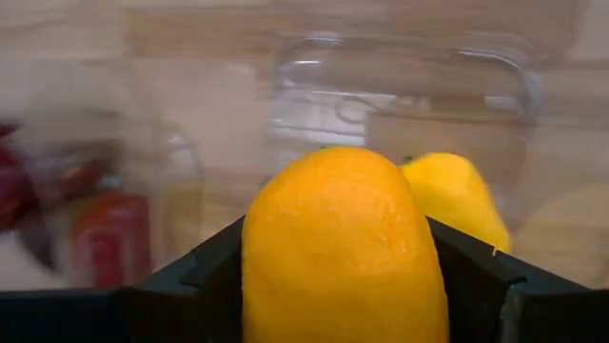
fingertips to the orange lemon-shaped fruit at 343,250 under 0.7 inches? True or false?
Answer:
false
